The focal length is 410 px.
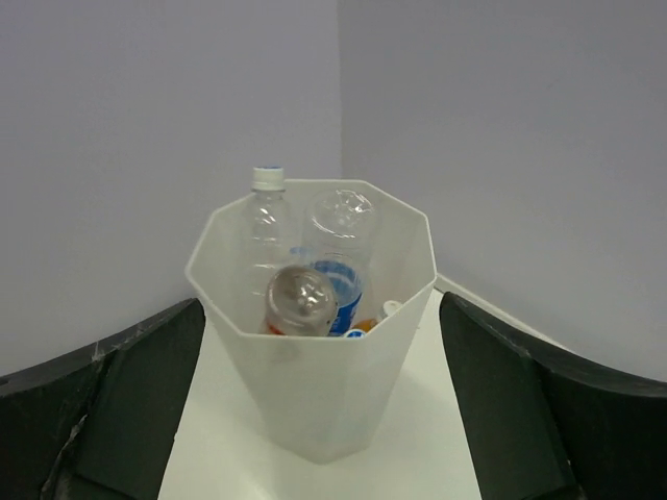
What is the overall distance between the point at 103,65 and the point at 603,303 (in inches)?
26.77

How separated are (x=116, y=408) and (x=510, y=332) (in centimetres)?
9.5

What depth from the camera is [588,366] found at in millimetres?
83

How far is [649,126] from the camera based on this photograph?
1.363ft

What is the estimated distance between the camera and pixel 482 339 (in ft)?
0.349

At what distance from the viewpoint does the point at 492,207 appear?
603 mm

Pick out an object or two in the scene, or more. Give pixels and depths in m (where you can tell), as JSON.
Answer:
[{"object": "reddish label", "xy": [275, 329]}, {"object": "walls", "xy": [334, 104], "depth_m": 0.708}]

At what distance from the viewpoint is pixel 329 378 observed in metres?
0.328

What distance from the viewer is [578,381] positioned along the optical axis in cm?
7.1

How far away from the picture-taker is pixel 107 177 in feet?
1.650

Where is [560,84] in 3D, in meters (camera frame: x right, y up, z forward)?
(0.251, 0.188, 0.455)

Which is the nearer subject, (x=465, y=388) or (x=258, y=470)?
(x=465, y=388)

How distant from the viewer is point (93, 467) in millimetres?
83

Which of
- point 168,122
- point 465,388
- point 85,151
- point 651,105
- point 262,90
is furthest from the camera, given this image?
point 262,90

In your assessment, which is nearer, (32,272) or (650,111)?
(650,111)

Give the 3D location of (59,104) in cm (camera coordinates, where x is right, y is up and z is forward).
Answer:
(-29.3, 15.8, 43.2)

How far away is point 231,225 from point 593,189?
41.9cm

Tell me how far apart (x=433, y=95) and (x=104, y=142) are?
432 millimetres
